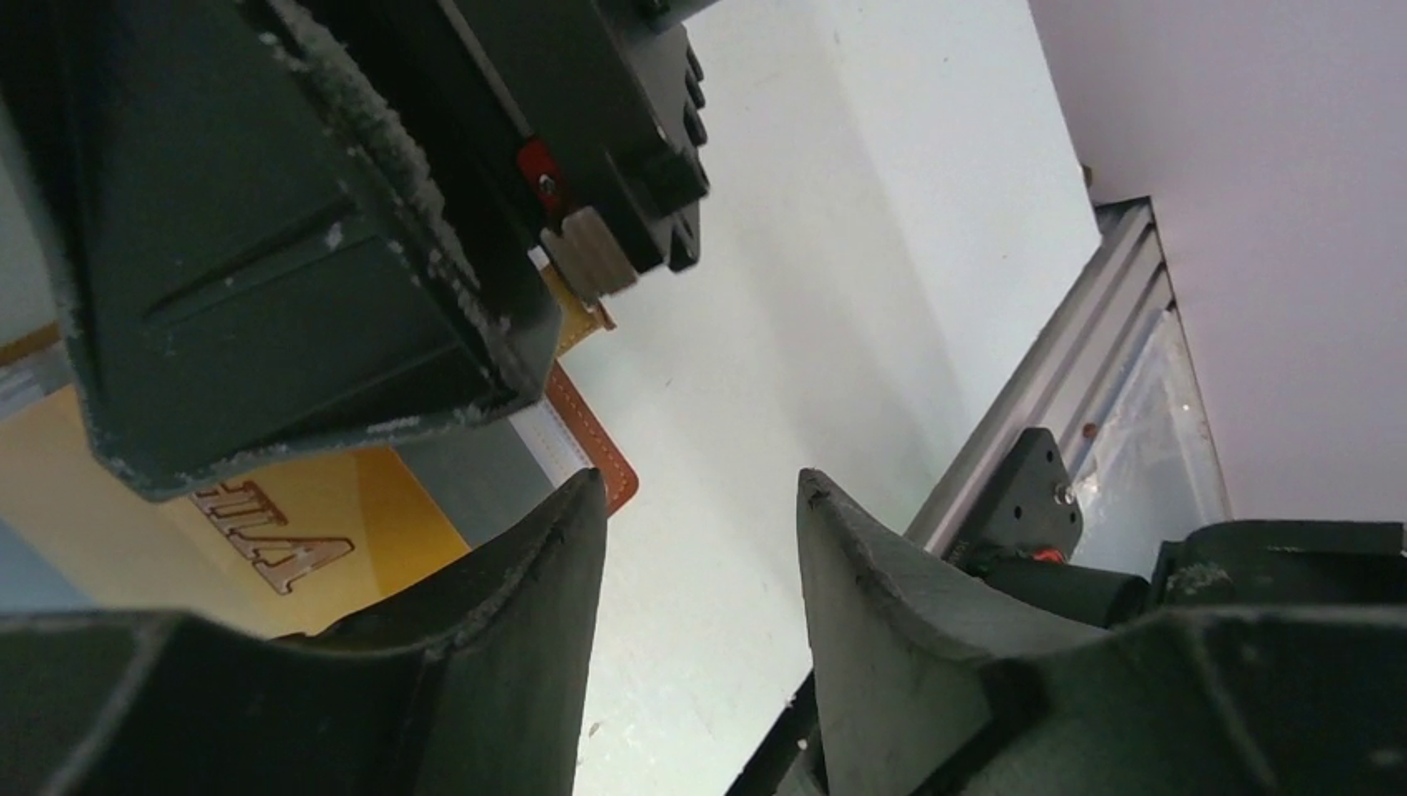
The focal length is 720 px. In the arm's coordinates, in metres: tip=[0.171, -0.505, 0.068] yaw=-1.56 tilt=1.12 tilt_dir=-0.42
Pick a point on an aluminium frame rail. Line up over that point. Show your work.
Aluminium frame rail: pixel (1062, 398)
Spot straight below the gripper: (565, 478)
Error right in the picture ~ 0.284 m
Error up in the picture ~ 0.035 m
Picture right, in the arm's axes = (cos(yaw), sin(yaw)) = (cos(-1.56), sin(-1.56)) = (0.011, -1.000)
Picture up, in the arm's axes = (-sin(yaw), cos(yaw)) = (1.000, 0.011)
Move = error right * picture right + error up * picture up = 0.284 * (0.011, -1.000) + 0.035 * (1.000, 0.011) = (0.038, -0.284) m
New position = tip + move = (0.171, -0.505) + (0.038, -0.284) = (0.209, -0.789) m
Length of the move = sqrt(0.038**2 + (-0.284)**2) = 0.287 m
Already lined up (within 0.02 m)? 0.287 >= 0.02, so no
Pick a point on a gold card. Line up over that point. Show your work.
Gold card: pixel (332, 514)
Spot straight below the gripper: (565, 478)
Error right in the picture ~ -0.062 m
Error up in the picture ~ -0.004 m
Picture right, in the arm's axes = (cos(yaw), sin(yaw)) = (cos(-1.56), sin(-1.56)) = (0.011, -1.000)
Picture up, in the arm's axes = (-sin(yaw), cos(yaw)) = (1.000, 0.011)
Move = error right * picture right + error up * picture up = -0.062 * (0.011, -1.000) + (-0.004) * (1.000, 0.011) = (-0.005, 0.062) m
New position = tip + move = (0.171, -0.505) + (-0.005, 0.062) = (0.166, -0.443) m
Length of the move = sqrt((-0.005)**2 + 0.062**2) = 0.062 m
Already lined up (within 0.02 m)? 0.062 >= 0.02, so no
